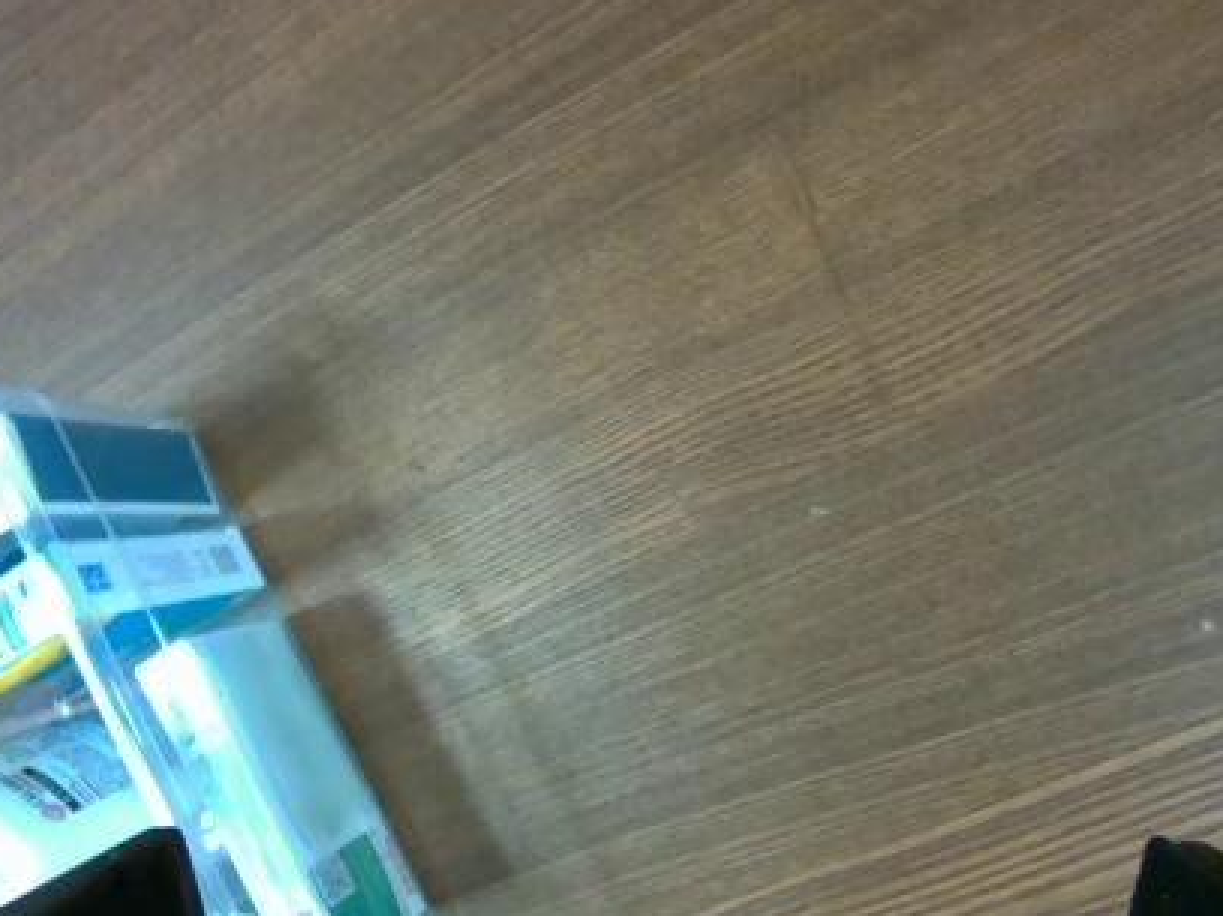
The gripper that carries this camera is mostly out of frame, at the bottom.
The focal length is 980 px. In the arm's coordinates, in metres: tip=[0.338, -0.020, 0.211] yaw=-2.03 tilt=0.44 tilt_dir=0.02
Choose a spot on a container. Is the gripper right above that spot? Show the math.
Container: at (202, 701)
Spot straight below the gripper: (842, 602)
Offset right in the picture: about -0.196 m
Offset up in the picture: about -0.031 m
Picture right, in the arm's axes = (cos(yaw), sin(yaw)) = (cos(-2.03), sin(-2.03)) = (-0.443, -0.896)
Picture up, in the arm's axes = (-sin(yaw), cos(yaw)) = (0.896, -0.443)
Move = offset right * picture right + offset up * picture up = -0.196 * (-0.443, -0.896) + (-0.031) * (0.896, -0.443) = (0.059, 0.189) m
Goal = tip + move = (0.338, -0.020) + (0.059, 0.189) = (0.397, 0.169) m
Distance to move = sqrt(0.059^2 + 0.189^2) = 0.198 m
Lined up (within 0.02 m)? 0.198 >= 0.02, so no
